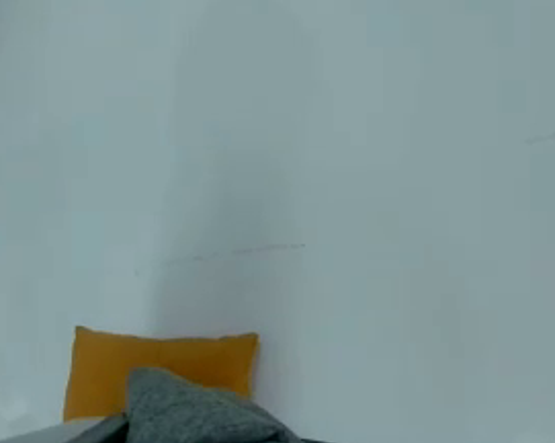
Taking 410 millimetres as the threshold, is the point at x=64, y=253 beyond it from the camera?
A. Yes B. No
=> A
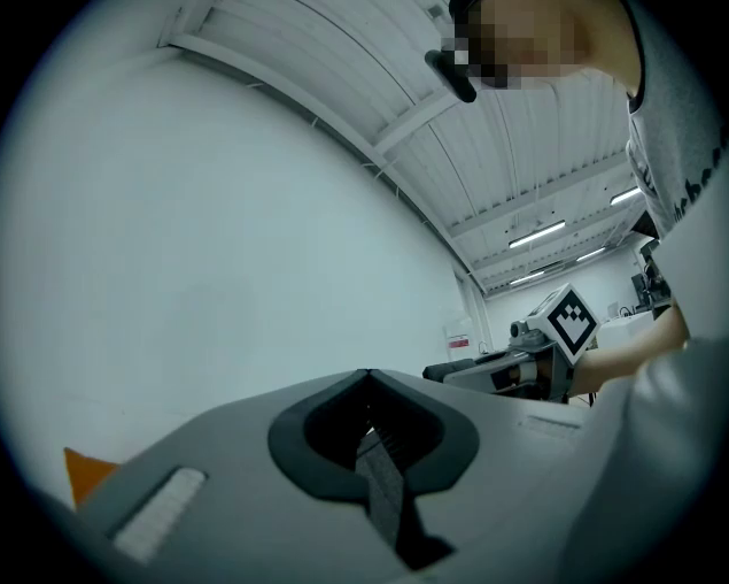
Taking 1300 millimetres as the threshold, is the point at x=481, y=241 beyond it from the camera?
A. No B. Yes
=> B
